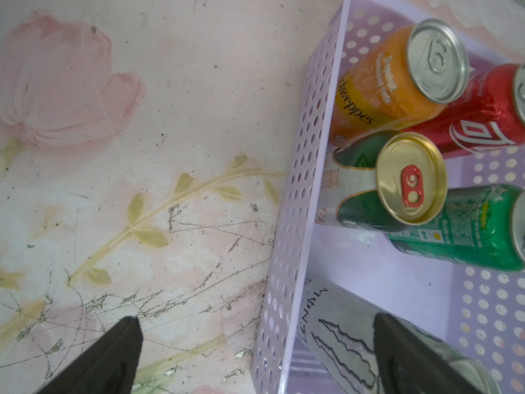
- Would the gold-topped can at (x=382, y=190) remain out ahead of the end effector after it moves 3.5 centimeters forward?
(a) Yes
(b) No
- a
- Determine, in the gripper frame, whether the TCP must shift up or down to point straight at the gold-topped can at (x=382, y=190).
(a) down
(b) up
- b
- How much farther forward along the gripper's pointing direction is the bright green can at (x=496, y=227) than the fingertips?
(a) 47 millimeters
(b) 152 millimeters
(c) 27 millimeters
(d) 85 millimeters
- d
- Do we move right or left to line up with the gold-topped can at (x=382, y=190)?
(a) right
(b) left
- a
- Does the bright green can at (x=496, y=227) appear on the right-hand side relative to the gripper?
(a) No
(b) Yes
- b
